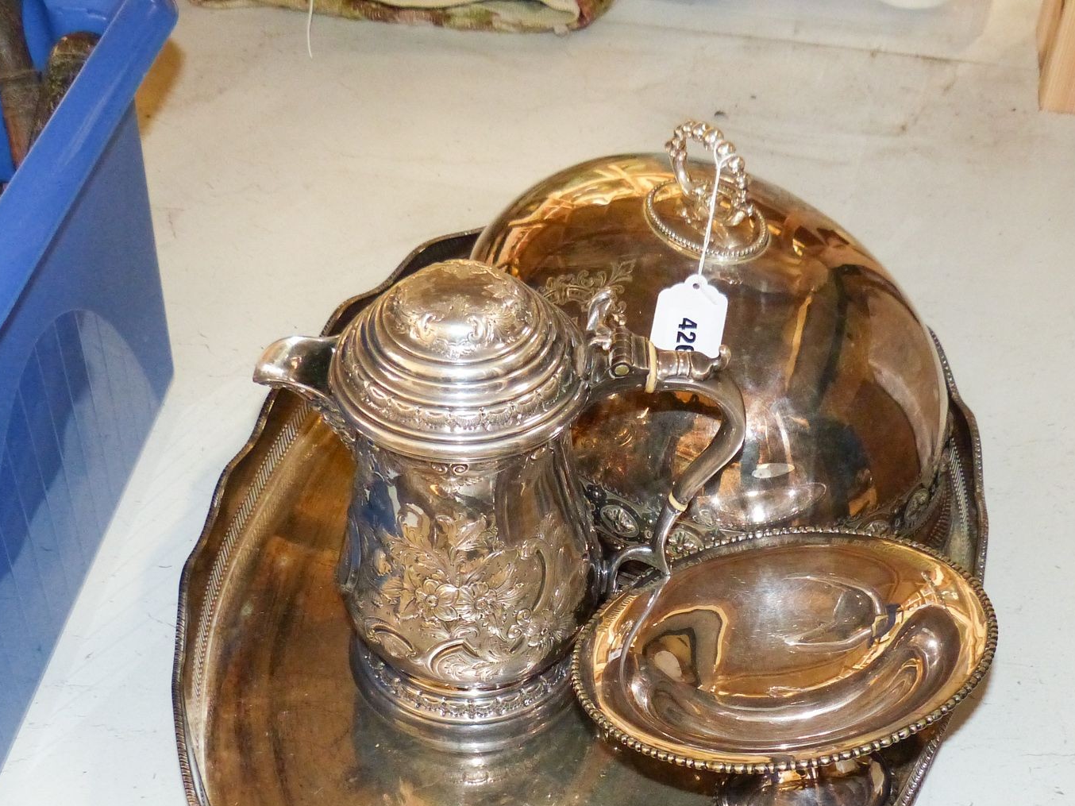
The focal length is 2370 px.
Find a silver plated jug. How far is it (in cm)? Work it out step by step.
Location: (483, 483)
Endpoints: (454, 723), (503, 274)
Size in the image = sqrt((503 - 454)^2 + (723 - 274)^2) = 452 px
Physical size ≈ 23.4 cm
Depth = focal length * physical size / size in the image = 2370 * 23.4 / 452 = 122.7 cm
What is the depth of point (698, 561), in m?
1.33
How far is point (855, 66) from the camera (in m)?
1.95
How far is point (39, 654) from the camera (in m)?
1.44
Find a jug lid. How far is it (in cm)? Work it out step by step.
Location: (460, 366)
Endpoints: (334, 373), (584, 360)
Size in the image = sqrt((584 - 334)^2 + (373 - 360)^2) = 250 px
Physical size ≈ 12.4 cm
Depth = focal length * physical size / size in the image = 2370 * 12.4 / 250 = 117.6 cm
